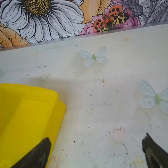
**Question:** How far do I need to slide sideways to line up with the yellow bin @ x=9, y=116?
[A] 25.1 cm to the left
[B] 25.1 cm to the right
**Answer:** [A]

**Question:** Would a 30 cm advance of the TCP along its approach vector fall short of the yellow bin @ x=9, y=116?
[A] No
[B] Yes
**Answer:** [A]

